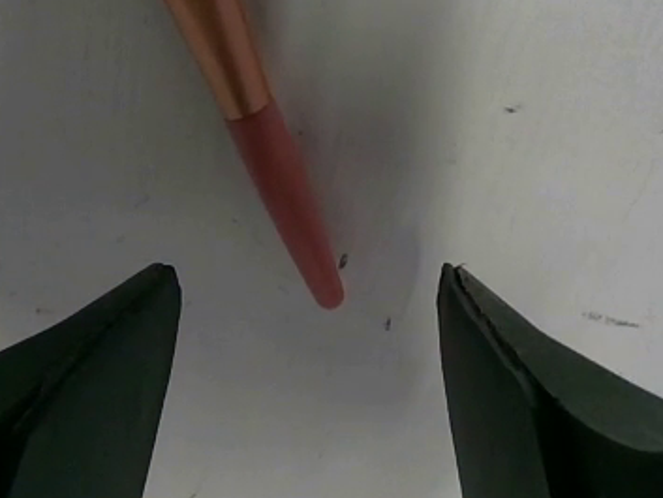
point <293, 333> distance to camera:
18.6 centimetres
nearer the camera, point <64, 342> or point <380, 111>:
point <64, 342>
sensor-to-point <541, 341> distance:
9.9 centimetres
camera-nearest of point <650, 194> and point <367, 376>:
point <650, 194>
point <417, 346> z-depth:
18.9 centimetres
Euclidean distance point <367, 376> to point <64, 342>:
10.8 centimetres
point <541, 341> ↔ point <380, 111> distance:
6.8 centimetres
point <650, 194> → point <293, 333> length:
9.0 centimetres
